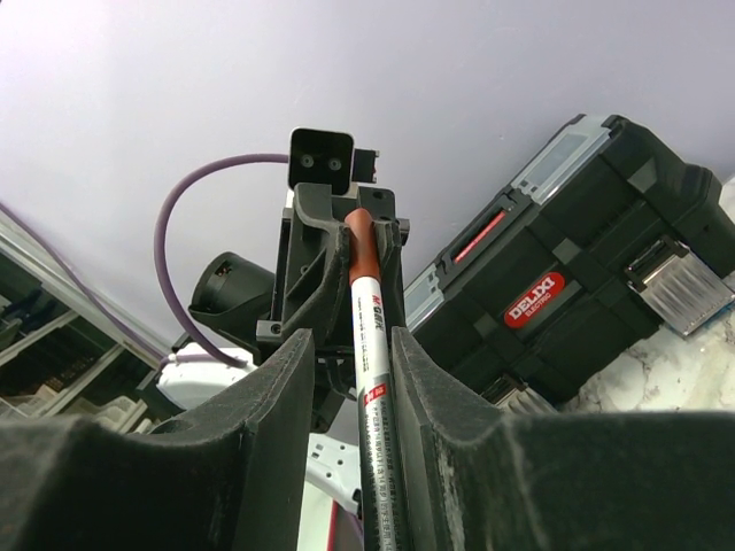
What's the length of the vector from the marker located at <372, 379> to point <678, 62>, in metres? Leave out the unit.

0.693

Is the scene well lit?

Yes, the scene is bright enough to see the main objects clearly.

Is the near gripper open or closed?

The gripper is nearly closed, with its fingers around a white pen-like object.

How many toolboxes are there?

One toolbox

